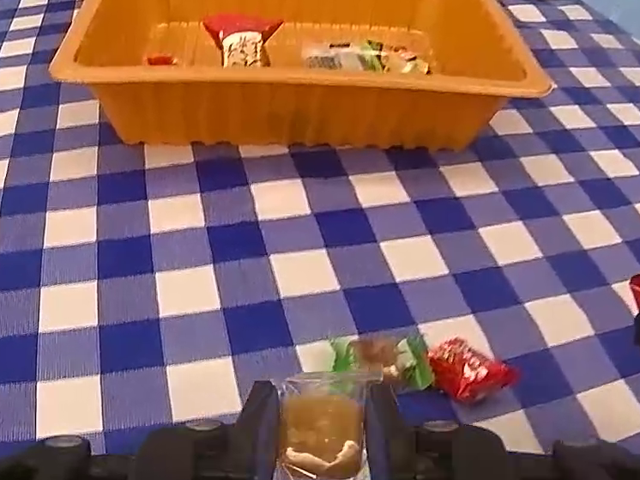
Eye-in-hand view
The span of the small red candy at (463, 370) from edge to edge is 2.1 cm.
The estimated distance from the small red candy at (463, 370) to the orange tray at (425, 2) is 33.7 cm.
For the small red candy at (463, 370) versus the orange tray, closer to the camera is the small red candy.
